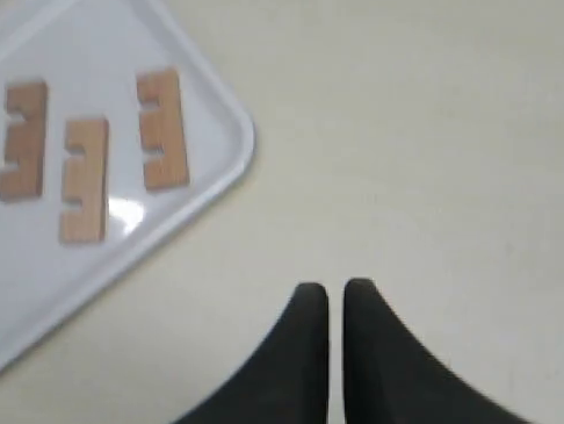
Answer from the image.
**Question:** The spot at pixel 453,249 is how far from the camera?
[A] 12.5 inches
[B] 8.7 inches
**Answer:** [A] 12.5 inches

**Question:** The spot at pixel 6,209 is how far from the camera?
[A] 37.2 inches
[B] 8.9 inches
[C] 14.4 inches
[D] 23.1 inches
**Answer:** [C] 14.4 inches

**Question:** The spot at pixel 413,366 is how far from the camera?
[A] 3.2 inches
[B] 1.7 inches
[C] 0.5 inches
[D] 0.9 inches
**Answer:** [A] 3.2 inches

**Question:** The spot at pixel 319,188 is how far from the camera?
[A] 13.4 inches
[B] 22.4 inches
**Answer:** [A] 13.4 inches

